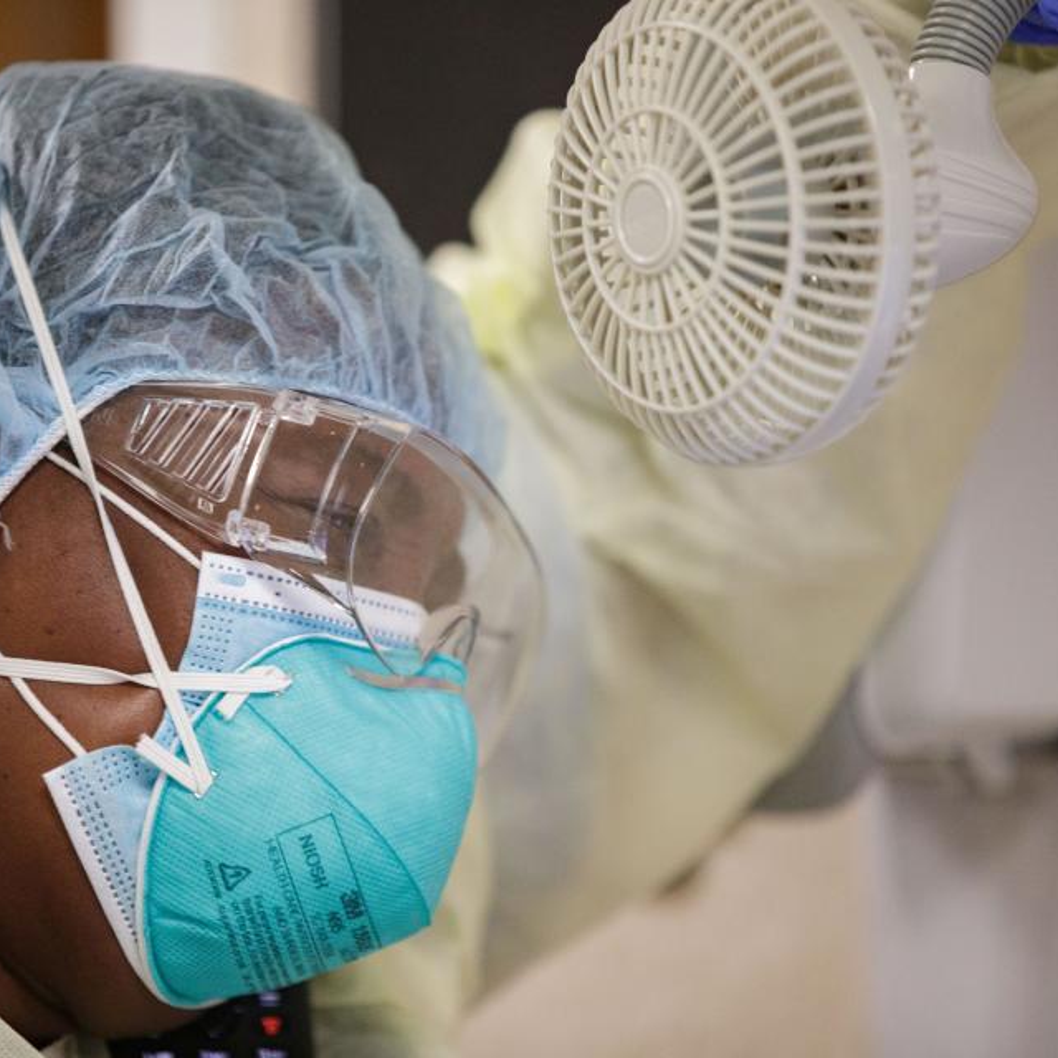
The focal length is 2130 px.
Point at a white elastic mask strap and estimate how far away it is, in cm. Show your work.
Location: (118, 557)
Endpoints: (4, 210), (197, 795)
Apparent size = √((197 − 4)² + (795 − 210)²) = 616 px
Actual size ≈ 18.6 cm
Depth = focal length × actual size / apparent size = 2130 × 18.6 / 616 = 64.3 cm
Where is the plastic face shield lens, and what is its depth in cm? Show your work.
Location: (344, 519)
Endpoints: (123, 394), (539, 629)
Apparent size = √((539 − 123)² + (629 − 394)²) = 478 px
Actual size ≈ 14.8 cm
Depth = focal length × actual size / apparent size = 2130 × 14.8 / 478 = 65.9 cm
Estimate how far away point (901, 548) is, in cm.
79.6
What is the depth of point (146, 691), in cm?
65.0
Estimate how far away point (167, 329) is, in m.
0.646
